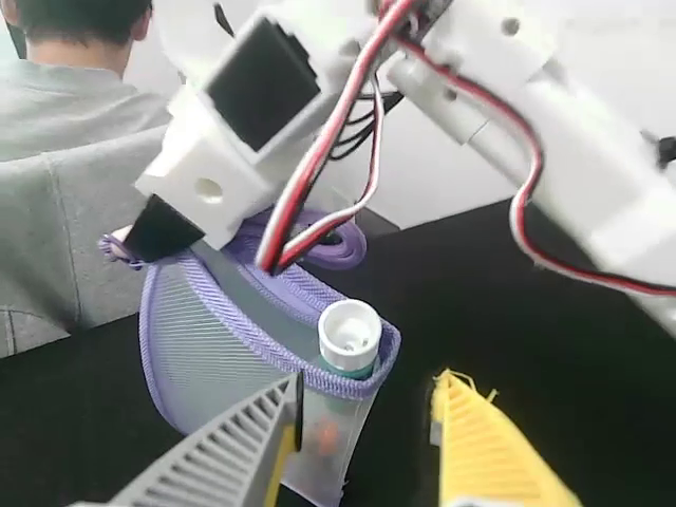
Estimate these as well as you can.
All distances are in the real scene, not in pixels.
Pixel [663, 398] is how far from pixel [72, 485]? I'd say 0.451 metres.
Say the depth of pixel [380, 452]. The depth is 0.355 metres.
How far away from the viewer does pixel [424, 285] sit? Looks like 0.519 metres.
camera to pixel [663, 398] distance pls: Looks like 0.365 metres.
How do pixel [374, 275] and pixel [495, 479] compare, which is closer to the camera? It looks like pixel [495, 479] is nearer.
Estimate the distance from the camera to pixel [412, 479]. I'd say 0.335 metres.
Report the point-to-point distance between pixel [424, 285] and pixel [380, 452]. Around 0.208 metres, point to point.
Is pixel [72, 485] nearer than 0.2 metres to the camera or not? no
